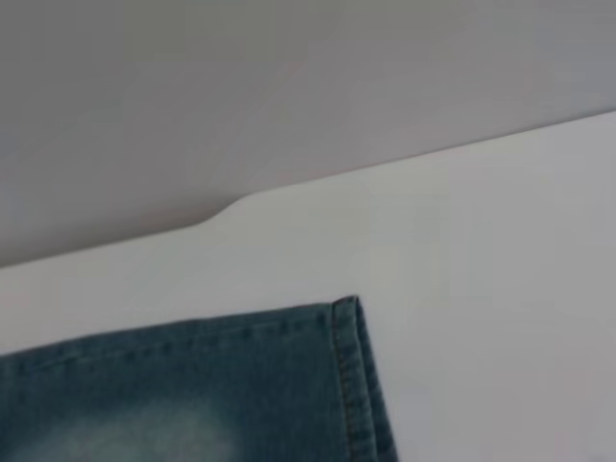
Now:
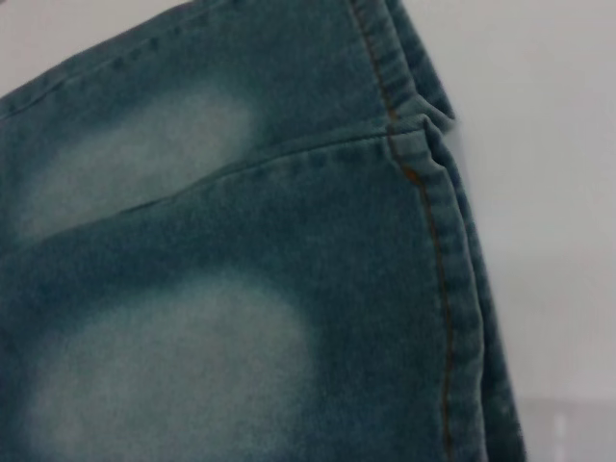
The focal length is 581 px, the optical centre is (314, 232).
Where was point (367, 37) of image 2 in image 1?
[347, 408]
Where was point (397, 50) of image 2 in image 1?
[370, 431]
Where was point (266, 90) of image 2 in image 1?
[252, 428]
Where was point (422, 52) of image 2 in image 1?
[390, 439]
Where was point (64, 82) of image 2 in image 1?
[76, 358]
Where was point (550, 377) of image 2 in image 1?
out of view
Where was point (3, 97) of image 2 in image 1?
[16, 354]
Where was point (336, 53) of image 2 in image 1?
[319, 413]
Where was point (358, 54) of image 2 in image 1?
[337, 421]
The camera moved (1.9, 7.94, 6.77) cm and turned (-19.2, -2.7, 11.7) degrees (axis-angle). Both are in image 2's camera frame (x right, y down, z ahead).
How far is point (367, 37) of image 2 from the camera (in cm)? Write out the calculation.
In image 1: (347, 408)
Lens distortion: small
Corrected for the turn = (347, 408) rotated by (19.2, 2.7, -11.7) degrees = (387, 197)
Parallax in y = 197 - 37 = 160 px
Pixels from centre = 197 - 232 = -35 px
Depth = (focal length * move down - pixels from centre * move ahead) / parallax = (581 * 7.94 - (-35) * 6.77) / 160 = (4613.14 - (-236.95)) / 160 = 4850.09 / 160 = 30.3 cm
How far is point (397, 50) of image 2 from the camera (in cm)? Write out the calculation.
In image 1: (370, 431)
Lens distortion: small
Corrected for the turn = (370, 431) rotated by (19.2, 2.7, -11.7) degrees = (412, 214)
Parallax in y = 214 - 50 = 164 px
Pixels from centre = 214 - 232 = -18 px
Depth = (focal length * move down - pixels from centre * move ahead) / parallax = (581 * 7.94 - (-18) * 6.77) / 164 = (4613.14 - (-121.86)) / 164 = 4735 / 164 = 28.9 cm
